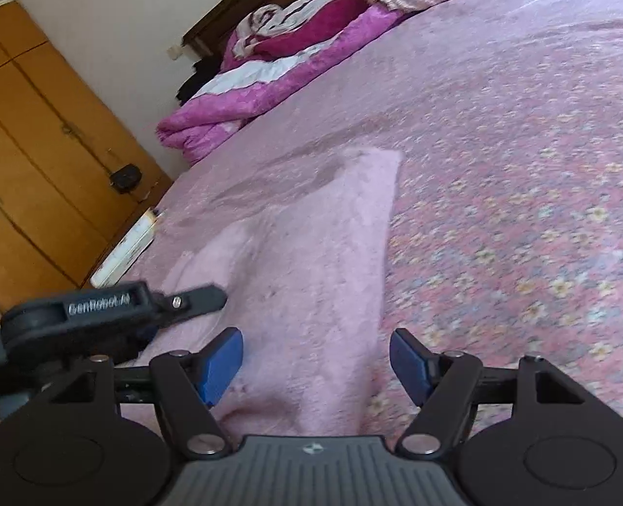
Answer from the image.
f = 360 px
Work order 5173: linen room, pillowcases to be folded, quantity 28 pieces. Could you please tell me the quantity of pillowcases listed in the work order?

28 pieces.

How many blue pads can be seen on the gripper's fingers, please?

Two blue pads.

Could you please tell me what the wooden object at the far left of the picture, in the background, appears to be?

It appears to be a wooden wardrobe or cupboard.

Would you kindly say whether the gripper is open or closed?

It is open.

Check if the surface at (261, 202) is closer to camera than the bedspread at (535, 189). Return a boolean.

False

